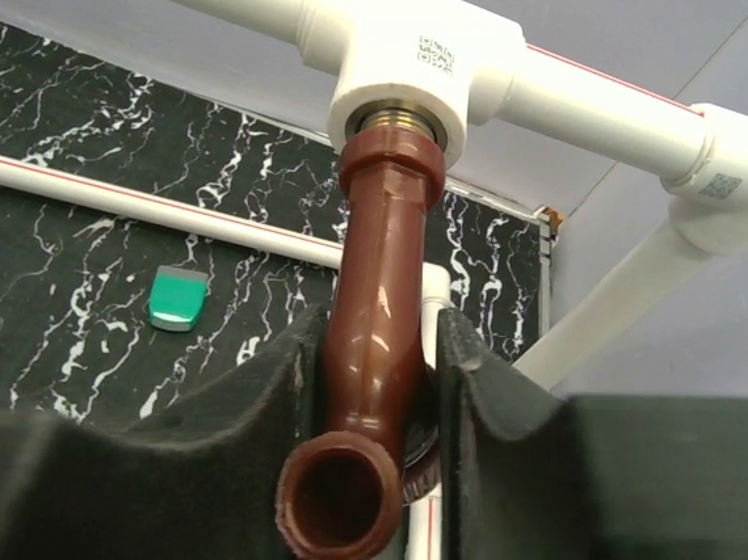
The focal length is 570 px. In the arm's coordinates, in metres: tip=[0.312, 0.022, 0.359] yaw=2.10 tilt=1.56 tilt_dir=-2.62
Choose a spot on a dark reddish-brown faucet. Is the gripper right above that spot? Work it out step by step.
Dark reddish-brown faucet: at (340, 491)
Going straight down, the gripper lands at: (383, 318)
Offset right in the image ≈ -0.012 m
Offset up in the image ≈ -0.049 m
Image right, in the arm's axes = (cos(yaw), sin(yaw)) = (cos(2.10), sin(2.10)) = (-0.505, 0.863)
Image up, in the arm's axes = (-sin(yaw), cos(yaw)) = (-0.863, -0.505)
Move = offset right × image right + offset up × image up = -0.012 × (-0.505, 0.863) + (-0.049) × (-0.863, -0.505) = (0.048, 0.014) m
New position = tip + move = (0.312, 0.022) + (0.048, 0.014) = (0.360, 0.036) m
Length of the move = √(0.048² + 0.014²) = 0.050 m
Lined up (within 0.02 m)? 0.050 ≥ 0.02, so no
